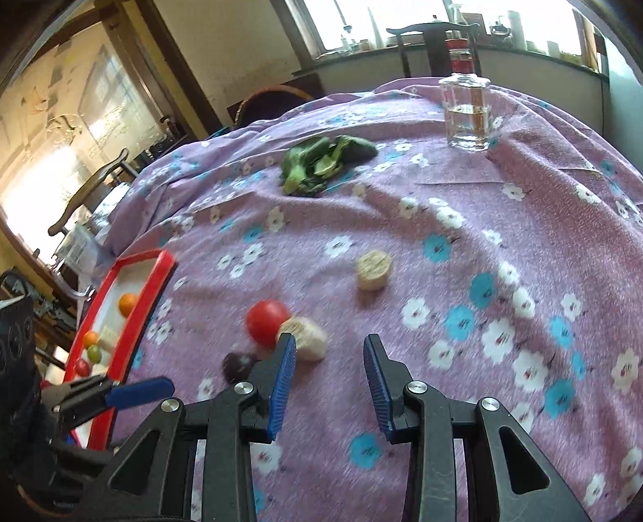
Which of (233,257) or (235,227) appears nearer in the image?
(233,257)

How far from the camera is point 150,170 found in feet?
1.45

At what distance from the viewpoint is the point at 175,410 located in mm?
60

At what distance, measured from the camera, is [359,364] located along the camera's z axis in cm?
14.1

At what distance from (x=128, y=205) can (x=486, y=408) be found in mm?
599

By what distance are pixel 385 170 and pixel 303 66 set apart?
147.8 centimetres

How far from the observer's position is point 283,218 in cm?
25.7

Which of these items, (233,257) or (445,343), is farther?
(233,257)

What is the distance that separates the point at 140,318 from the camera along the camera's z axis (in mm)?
233

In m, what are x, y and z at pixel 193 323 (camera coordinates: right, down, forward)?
(-0.125, 0.059, 0.216)

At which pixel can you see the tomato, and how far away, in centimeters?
[267,323], 15.5 centimeters

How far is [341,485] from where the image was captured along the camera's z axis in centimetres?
9.4

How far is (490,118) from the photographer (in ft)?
0.70

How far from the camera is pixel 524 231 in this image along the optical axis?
0.15 m

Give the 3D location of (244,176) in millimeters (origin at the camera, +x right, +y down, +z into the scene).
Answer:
(-134, -149, 408)

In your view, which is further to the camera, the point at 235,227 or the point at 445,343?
the point at 235,227

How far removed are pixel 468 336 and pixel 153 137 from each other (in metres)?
1.76
